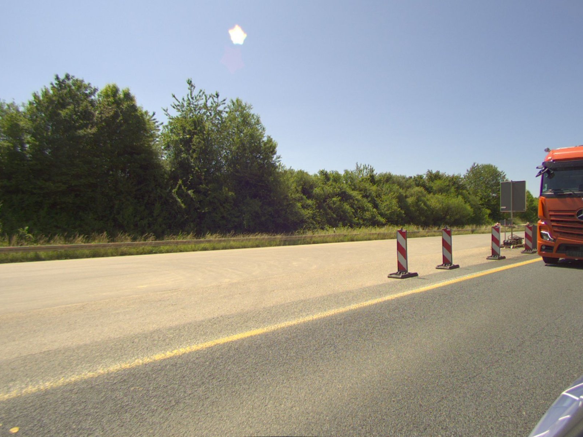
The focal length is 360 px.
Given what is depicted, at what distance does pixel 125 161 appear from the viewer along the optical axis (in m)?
28.5

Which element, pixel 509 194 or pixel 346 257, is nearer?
pixel 346 257

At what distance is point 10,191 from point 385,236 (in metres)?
33.8

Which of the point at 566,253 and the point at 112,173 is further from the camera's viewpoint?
the point at 112,173

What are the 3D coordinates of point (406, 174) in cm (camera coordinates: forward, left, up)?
(5628, -1771, 656)

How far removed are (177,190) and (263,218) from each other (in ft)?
25.6

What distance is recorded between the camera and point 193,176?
106 feet

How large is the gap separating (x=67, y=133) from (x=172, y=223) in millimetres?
9695

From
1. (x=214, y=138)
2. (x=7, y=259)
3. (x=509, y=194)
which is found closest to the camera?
(x=7, y=259)

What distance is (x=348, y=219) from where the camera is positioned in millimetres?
42560

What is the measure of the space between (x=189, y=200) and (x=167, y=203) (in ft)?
5.86

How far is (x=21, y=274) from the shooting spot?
1285cm

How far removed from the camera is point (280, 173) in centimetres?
4240

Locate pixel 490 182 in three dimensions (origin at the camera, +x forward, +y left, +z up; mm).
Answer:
(79535, -43188, 7580)

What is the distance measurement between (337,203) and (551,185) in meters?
29.0

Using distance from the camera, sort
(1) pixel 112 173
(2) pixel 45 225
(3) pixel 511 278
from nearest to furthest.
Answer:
(3) pixel 511 278, (2) pixel 45 225, (1) pixel 112 173

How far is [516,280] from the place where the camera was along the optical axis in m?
8.61

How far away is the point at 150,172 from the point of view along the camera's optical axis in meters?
29.9

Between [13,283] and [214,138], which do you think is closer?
[13,283]

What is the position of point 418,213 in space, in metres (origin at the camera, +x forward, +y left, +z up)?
(50.62, -17.61, 0.62)

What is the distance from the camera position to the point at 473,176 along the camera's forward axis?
264ft

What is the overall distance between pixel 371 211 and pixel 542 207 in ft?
111

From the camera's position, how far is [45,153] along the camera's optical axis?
25803 mm
